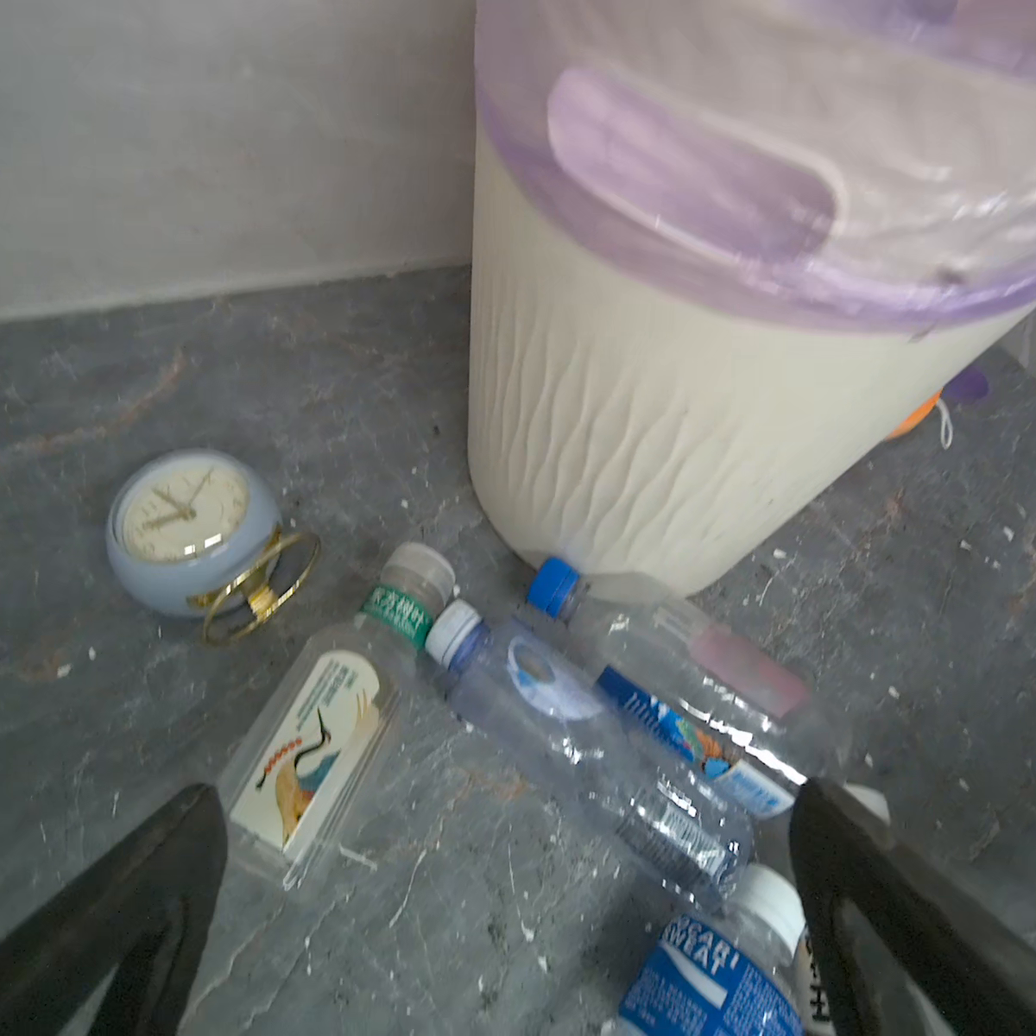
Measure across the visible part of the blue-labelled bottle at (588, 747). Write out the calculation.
True span ≈ 4.9 cm
Edges: (550, 794), (617, 714)
Span in pixels = √((617 − 550)² + (794 − 714)²) = 104 px
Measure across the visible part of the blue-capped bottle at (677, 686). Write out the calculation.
True span ≈ 6.6 cm
Edges: (645, 726), (727, 627)
Span in pixels = √((727 − 645)² + (726 − 627)²) = 129 px
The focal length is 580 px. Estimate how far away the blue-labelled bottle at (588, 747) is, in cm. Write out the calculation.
Distance = focal length × true span / span in pixels = 580 × 4.9 / 104 = 27.3 cm
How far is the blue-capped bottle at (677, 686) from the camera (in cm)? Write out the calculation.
Distance = focal length × true span / span in pixels = 580 × 6.6 / 129 = 29.7 cm
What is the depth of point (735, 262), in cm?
17.2
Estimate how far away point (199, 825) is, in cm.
9.2
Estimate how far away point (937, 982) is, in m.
0.06
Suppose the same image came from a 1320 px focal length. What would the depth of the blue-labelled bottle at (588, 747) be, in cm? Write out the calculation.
Distance = focal length × true span / span in pixels = 1320 × 4.9 / 104 = 62.2 cm
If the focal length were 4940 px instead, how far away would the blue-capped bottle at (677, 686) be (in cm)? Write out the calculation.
Distance = focal length × true span / span in pixels = 4940 × 6.6 / 129 = 252.7 cm
